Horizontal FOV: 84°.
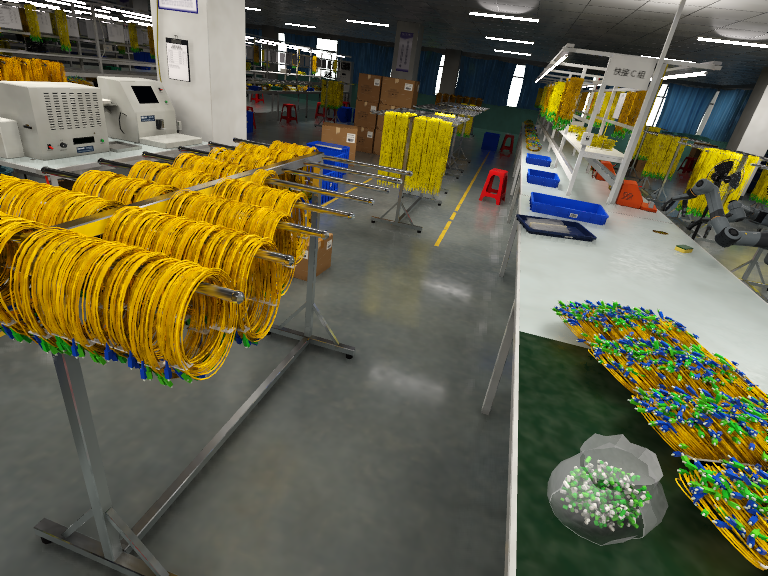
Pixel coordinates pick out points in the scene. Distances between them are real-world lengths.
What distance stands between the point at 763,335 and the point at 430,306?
6.269 ft

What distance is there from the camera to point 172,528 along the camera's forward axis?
151.6 cm

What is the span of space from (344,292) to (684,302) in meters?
2.126

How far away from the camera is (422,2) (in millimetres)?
7469

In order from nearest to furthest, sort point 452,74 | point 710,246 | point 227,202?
1. point 227,202
2. point 710,246
3. point 452,74

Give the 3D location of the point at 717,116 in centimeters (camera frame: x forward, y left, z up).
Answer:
(1465.4, -1137.4, 584.9)

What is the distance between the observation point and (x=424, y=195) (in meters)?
6.343

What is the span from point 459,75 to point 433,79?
1.053 m

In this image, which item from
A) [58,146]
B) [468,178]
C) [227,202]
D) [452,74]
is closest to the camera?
[227,202]

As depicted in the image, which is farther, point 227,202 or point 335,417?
point 335,417

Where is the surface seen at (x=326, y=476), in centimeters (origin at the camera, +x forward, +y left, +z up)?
(179.1, 24.0, -78.6)

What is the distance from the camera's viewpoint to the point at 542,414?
3.855ft

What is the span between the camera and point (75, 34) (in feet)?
20.932

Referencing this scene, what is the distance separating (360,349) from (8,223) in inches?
75.96

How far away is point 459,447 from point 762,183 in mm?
8509

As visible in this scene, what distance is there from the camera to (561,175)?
4903 millimetres

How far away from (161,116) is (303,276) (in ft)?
6.242

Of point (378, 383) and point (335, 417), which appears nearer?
point (335, 417)

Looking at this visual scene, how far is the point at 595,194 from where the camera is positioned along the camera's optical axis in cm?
414.0

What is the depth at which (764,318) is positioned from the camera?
1.970 metres

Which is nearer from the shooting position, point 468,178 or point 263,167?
point 263,167

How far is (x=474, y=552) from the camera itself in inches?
62.27

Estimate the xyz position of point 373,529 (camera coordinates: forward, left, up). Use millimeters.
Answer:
(1610, 39, -905)
